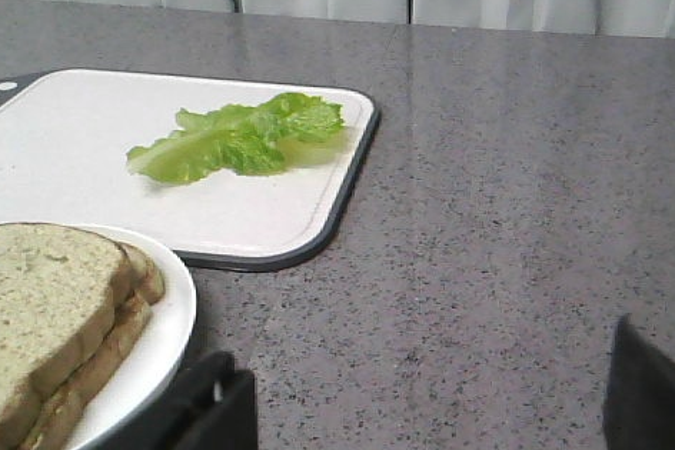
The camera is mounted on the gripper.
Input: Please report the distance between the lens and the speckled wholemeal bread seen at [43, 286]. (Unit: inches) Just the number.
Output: 13.8
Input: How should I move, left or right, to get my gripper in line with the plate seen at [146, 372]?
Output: left
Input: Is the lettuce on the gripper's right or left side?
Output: left
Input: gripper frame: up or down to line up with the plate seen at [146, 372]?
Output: down
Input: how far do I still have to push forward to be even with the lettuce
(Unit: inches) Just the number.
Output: 15.8
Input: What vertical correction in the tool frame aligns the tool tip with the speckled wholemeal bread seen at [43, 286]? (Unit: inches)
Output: down: 3.5
